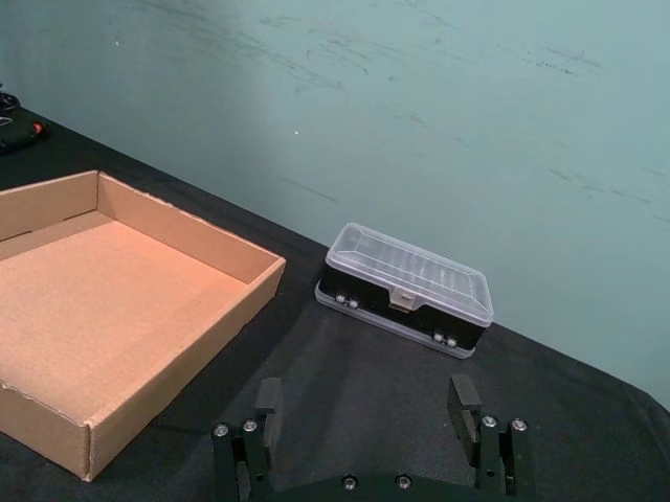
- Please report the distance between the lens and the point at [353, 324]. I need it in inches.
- 14.4 inches
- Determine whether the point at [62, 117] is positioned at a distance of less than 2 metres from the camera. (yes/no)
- yes
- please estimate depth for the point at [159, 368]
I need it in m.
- 0.210 metres
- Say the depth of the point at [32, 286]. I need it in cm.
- 28.5 centimetres
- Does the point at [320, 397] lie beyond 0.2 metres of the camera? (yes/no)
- yes
